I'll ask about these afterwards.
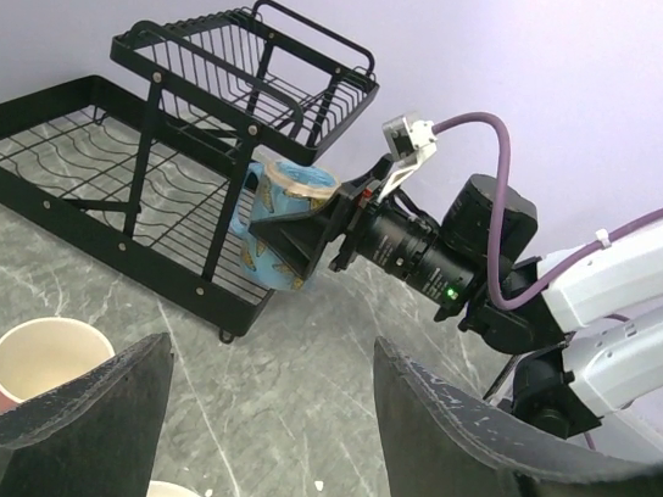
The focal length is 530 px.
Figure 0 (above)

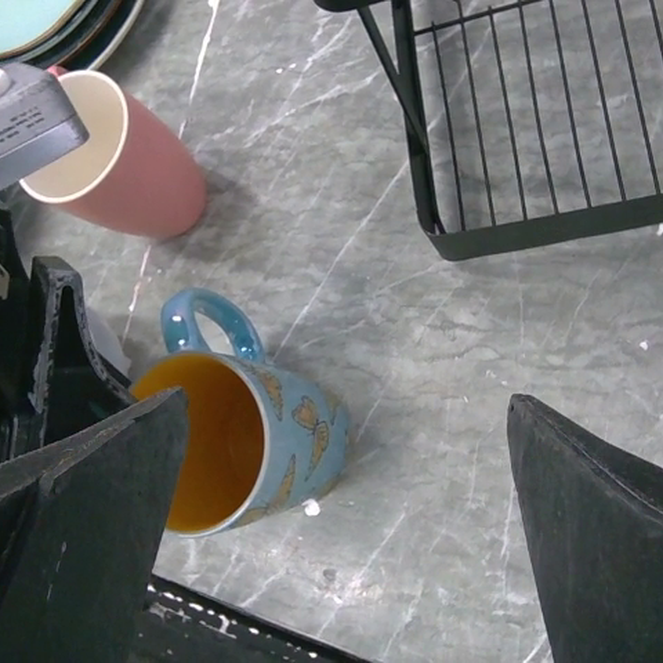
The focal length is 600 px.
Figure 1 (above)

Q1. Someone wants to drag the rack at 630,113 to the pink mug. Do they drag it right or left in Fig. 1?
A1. left

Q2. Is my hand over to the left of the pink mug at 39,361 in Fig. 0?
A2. No.

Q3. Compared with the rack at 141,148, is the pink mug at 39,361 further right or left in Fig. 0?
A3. left

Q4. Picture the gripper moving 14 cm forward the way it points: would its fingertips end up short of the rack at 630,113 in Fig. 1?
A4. Yes.

